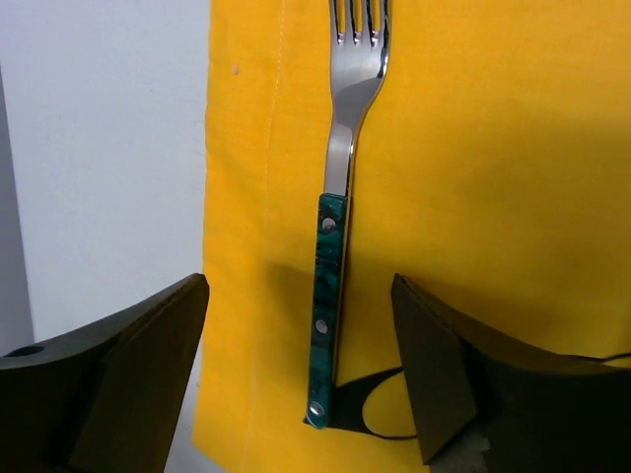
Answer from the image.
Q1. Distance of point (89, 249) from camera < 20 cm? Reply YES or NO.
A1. NO

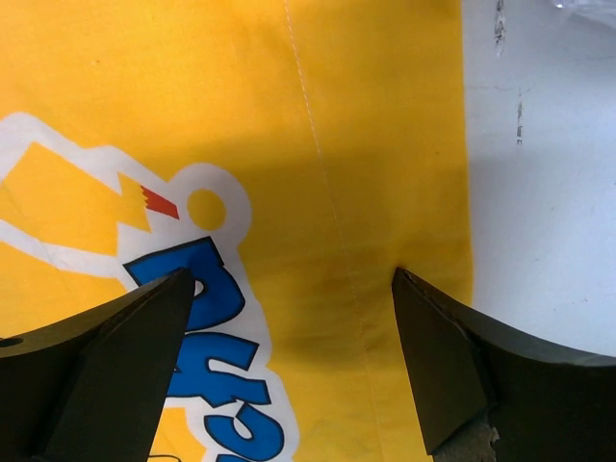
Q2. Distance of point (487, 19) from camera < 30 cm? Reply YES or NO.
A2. YES

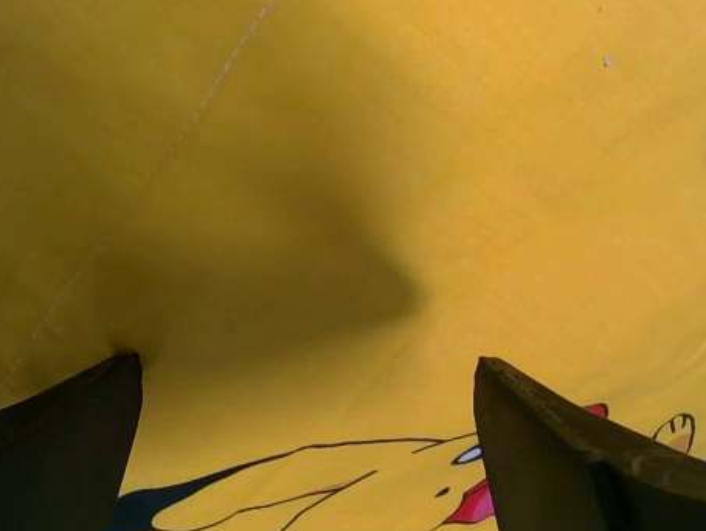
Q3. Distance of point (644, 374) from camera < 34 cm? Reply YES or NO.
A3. YES

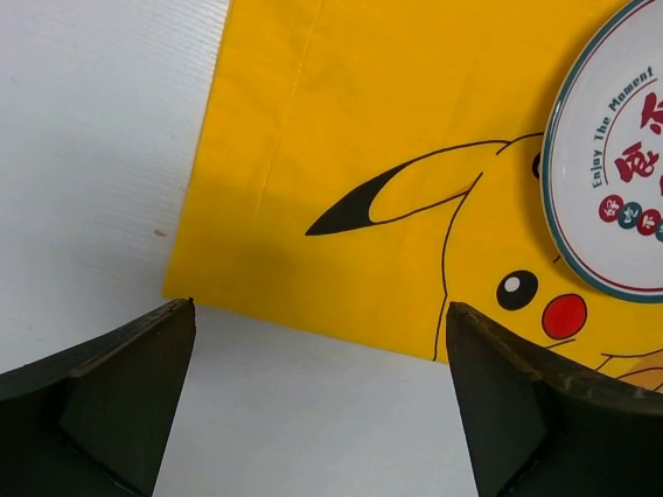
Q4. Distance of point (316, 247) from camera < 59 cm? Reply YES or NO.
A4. YES

